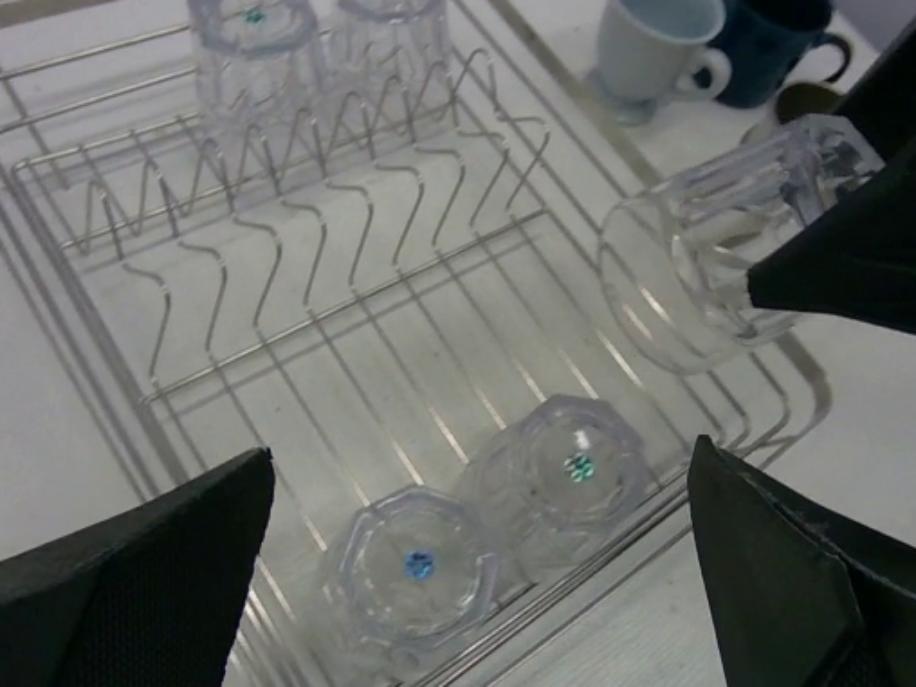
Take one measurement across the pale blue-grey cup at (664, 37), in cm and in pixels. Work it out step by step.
Actual span ≈ 8.6 cm
Endpoints: (597, 44), (718, 32)
Span in the image = √((718 - 597)² + (44 - 32)²) = 122 px
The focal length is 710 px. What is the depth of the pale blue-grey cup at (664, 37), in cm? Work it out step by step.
Depth = focal length · actual span / span in the image = 710 · 8.6 / 122 = 50.0 cm
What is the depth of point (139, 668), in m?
0.10
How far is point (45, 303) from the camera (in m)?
0.40
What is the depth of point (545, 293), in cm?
48.1
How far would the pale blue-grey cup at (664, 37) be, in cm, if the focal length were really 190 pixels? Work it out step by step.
Depth = focal length · actual span / span in the image = 190 · 8.6 / 122 = 13.4 cm
